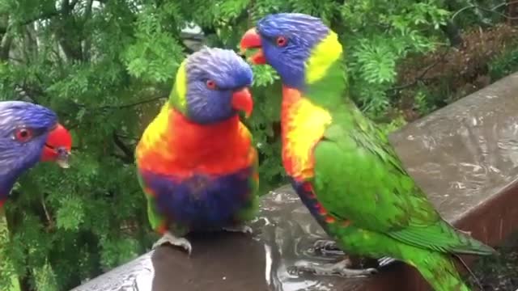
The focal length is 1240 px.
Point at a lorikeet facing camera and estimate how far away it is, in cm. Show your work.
Location: (201, 150)
Endpoints: (186, 249), (217, 48)
Apparent size = √((217 - 186)² + (249 - 48)²) = 203 px
True size ≈ 15.0 cm
Depth = focal length · true size / apparent size = 1240 · 15.0 / 203 = 91.6 cm
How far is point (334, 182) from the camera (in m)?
0.842
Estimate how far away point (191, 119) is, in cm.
88.9
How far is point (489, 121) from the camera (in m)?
1.120
